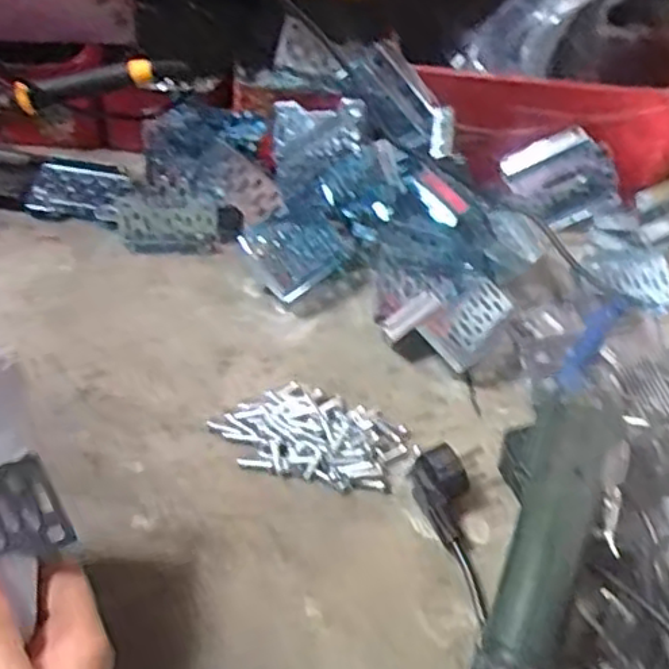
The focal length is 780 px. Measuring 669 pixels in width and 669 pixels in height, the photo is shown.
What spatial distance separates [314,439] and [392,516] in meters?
0.069

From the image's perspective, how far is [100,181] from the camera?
2.063ft

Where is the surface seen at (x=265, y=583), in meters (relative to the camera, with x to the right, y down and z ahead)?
(-0.039, 0.141, 0.442)

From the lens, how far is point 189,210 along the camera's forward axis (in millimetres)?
605

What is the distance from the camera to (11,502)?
336 millimetres

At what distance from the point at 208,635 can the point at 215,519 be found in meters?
0.070

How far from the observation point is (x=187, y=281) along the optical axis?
23.42 inches

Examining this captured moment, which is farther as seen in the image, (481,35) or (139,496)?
(481,35)

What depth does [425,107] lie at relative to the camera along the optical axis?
62.5 centimetres

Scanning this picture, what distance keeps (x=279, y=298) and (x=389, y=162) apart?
0.141 meters

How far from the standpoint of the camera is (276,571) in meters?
0.448

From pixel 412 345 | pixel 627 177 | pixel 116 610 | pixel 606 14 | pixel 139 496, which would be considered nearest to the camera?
pixel 116 610

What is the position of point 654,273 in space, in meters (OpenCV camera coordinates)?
(0.258, -0.049, 0.635)

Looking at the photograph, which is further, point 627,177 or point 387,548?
point 627,177

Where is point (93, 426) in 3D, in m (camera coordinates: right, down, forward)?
(-0.155, 0.059, 0.504)

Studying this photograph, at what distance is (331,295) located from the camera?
60.8 centimetres

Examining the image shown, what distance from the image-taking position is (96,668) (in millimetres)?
321

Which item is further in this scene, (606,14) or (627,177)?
(627,177)

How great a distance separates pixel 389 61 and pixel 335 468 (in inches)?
12.90

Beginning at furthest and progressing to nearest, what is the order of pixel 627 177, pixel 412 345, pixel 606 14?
1. pixel 627 177
2. pixel 606 14
3. pixel 412 345

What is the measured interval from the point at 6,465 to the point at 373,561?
0.721ft

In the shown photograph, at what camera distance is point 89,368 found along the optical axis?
53.1 cm

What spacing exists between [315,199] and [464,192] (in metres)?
0.121
